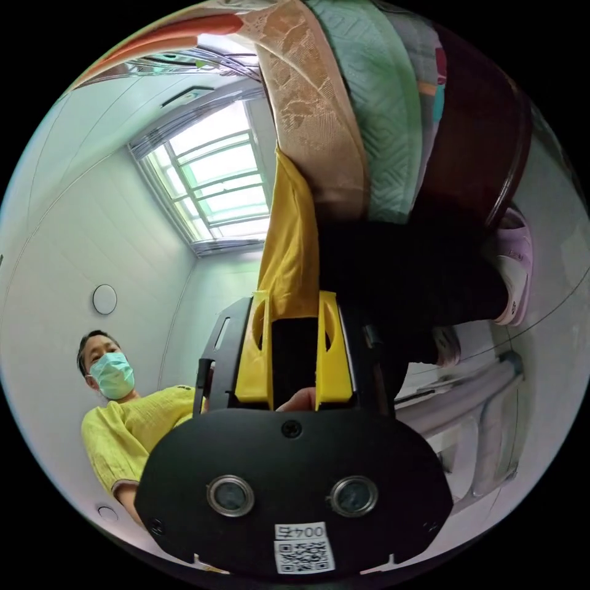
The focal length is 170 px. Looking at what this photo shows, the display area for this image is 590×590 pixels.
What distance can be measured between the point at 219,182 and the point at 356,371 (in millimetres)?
3368

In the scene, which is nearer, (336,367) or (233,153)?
(336,367)

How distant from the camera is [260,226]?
3.32m

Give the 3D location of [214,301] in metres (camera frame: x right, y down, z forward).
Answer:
(-1.626, 0.049, 3.171)

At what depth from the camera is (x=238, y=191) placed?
2.61 metres

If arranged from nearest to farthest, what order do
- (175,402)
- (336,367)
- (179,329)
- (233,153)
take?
(336,367), (175,402), (233,153), (179,329)

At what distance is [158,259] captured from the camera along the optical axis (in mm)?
2572

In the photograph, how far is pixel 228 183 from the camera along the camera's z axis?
7.991ft

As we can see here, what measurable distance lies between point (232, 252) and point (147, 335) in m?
2.50

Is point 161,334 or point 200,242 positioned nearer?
point 161,334

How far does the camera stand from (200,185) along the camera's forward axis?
2386 mm

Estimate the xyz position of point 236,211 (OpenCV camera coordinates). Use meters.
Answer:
(-1.183, -1.730, 3.020)

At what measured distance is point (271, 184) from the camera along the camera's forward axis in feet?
7.87

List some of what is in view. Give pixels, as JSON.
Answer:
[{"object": "t-shirt", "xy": [289, 246]}]

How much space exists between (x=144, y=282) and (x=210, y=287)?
1.36 meters

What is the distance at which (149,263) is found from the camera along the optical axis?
93.27 inches

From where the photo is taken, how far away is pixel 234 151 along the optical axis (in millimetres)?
1953

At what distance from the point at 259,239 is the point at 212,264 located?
1.27m
